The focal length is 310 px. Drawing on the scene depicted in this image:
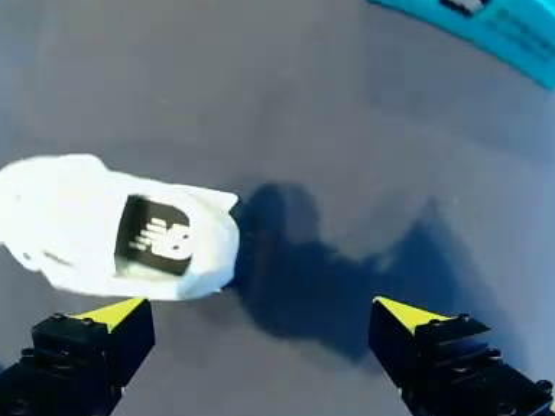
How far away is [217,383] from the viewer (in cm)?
28.8

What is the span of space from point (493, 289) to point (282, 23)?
424 mm

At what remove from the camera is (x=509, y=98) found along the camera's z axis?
1.066 feet

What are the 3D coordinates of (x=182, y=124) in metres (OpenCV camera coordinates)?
(-0.093, -0.081, 0.281)

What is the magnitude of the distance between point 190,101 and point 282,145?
0.103 meters

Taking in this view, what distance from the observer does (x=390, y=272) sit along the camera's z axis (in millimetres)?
306

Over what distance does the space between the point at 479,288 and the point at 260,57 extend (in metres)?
0.382

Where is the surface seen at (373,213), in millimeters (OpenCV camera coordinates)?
(99, 6, 303)

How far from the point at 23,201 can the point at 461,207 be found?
1.447 ft

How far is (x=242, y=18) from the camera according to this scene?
0.285 m

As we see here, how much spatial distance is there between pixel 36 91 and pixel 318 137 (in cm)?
33.7

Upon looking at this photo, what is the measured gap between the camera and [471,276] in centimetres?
31.9

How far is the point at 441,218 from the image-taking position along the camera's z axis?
0.312 meters

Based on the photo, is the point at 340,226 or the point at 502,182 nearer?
the point at 340,226

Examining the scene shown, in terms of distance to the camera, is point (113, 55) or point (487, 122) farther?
point (487, 122)

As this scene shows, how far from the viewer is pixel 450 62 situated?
0.312 m

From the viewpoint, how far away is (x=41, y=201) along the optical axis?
181 millimetres

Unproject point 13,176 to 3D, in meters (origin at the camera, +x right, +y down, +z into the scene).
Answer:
(-0.234, -0.024, 0.194)

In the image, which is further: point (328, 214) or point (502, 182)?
point (502, 182)

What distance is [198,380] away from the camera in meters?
0.286

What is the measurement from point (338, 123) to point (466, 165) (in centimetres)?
17.1
